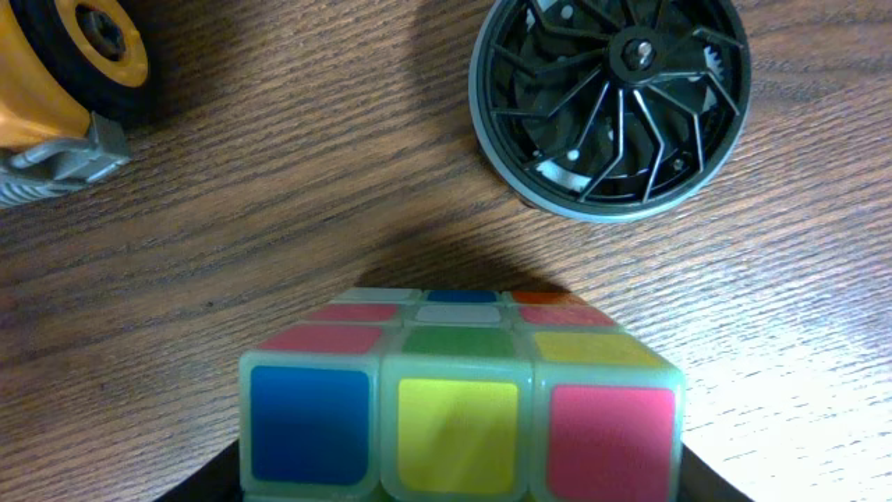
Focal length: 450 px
In the end effector's frame, what displacement reaches the multicoloured cube near (435, 395)? Answer in a sentence.

Using the gripper's own axes, the move from the fingertips to the multicoloured cube near (435, 395) is 0.0 centimetres to the left, 3.1 centimetres up and 2.8 centimetres back.

